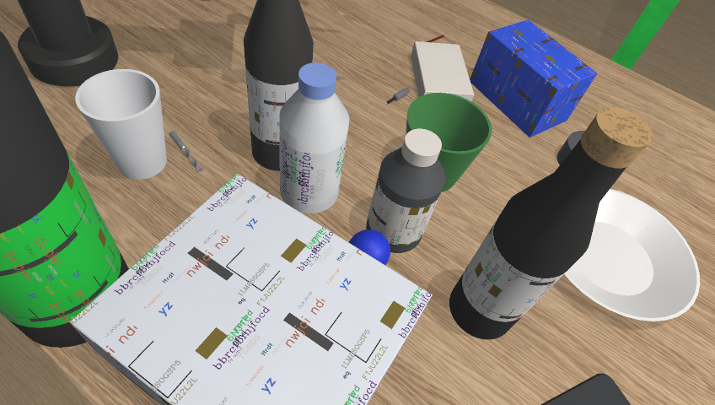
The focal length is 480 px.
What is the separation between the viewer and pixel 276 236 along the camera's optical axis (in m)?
0.39

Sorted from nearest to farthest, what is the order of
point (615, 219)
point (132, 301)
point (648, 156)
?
point (132, 301), point (615, 219), point (648, 156)

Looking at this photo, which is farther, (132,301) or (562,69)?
(562,69)

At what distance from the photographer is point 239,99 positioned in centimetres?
56.1

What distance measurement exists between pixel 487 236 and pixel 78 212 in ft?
0.92

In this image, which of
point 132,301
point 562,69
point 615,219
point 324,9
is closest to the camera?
point 132,301

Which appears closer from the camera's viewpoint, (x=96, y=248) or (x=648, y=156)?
(x=96, y=248)

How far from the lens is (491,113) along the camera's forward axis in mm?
603

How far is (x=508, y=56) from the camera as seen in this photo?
56.4 centimetres

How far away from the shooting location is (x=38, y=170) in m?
0.25

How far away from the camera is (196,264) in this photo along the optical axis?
362 mm

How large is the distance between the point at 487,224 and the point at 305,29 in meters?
0.26

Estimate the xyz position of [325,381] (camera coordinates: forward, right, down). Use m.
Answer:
(0.322, -0.021, 0.121)

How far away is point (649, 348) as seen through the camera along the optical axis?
17.09 inches

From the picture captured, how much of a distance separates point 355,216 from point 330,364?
18.2 centimetres

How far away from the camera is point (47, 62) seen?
51.0 cm

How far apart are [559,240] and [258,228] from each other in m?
0.23

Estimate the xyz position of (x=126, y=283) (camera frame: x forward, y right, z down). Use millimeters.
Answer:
(346, -168, 59)

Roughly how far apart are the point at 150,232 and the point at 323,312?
19.7 centimetres

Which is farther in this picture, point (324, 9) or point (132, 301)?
point (324, 9)

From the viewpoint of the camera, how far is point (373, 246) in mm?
416

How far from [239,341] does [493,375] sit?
0.705 feet

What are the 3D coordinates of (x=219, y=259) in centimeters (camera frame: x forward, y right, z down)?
(36.7, -10.6, 4.4)
